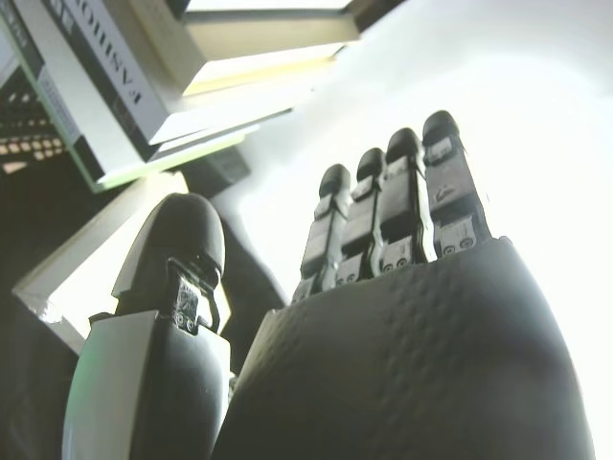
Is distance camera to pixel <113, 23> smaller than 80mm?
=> nope
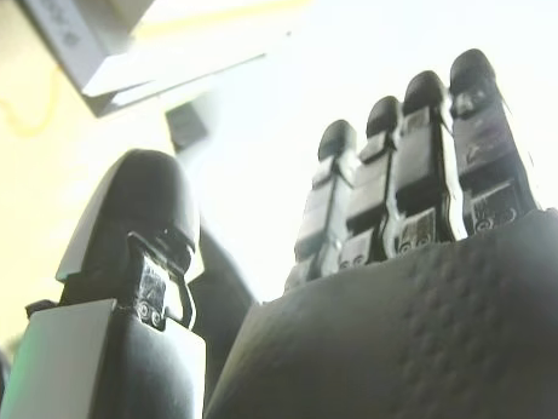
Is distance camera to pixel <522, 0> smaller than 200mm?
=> nope
